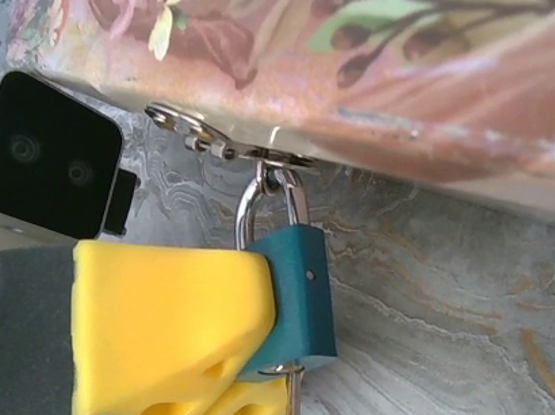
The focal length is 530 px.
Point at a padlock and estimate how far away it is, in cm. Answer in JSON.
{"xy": [301, 339], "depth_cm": 9.3}
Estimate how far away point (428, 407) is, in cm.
13.8
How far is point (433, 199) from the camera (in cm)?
14.3
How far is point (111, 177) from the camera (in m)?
0.175
